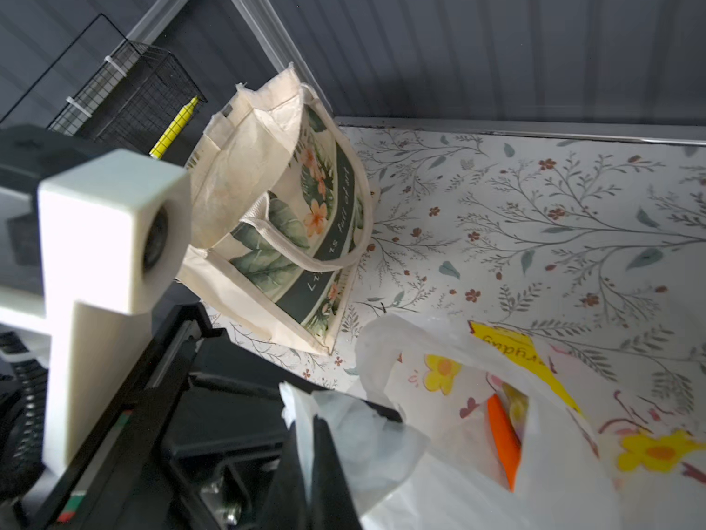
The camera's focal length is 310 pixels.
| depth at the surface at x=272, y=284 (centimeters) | 34.5 |
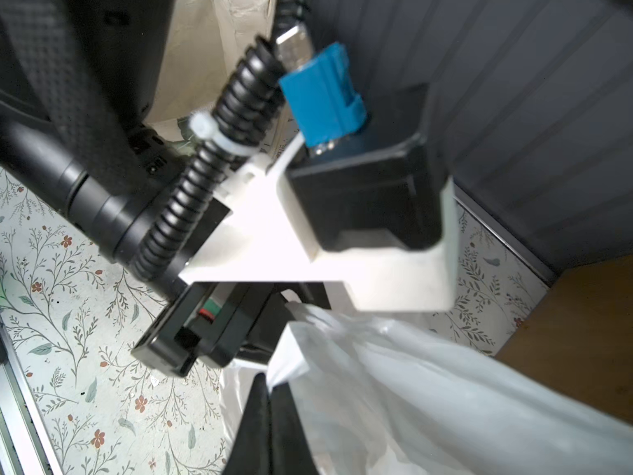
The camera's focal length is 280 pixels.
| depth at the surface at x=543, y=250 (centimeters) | 54.0 |
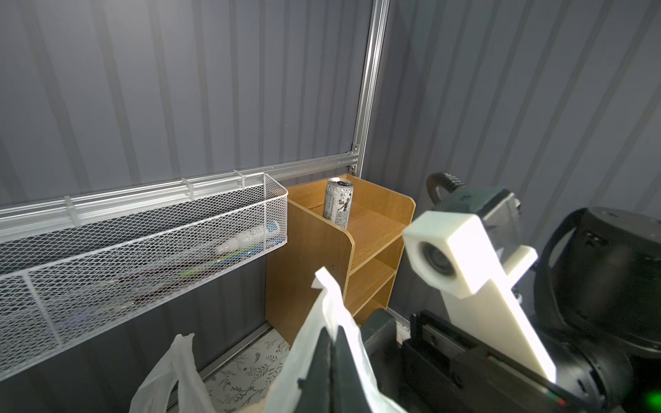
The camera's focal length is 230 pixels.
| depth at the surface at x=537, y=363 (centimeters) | 11.0 |
